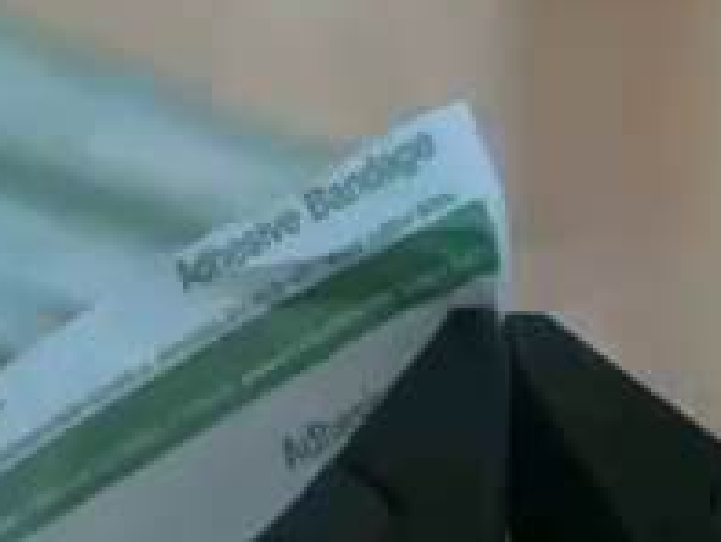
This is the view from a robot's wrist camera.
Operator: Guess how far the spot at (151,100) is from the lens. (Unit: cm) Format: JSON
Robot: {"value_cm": 17.0}
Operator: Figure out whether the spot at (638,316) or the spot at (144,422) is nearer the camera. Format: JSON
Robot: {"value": "spot at (144,422)"}
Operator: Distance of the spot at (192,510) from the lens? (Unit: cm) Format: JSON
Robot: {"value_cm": 11.9}
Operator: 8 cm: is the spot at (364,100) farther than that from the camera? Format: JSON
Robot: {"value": true}
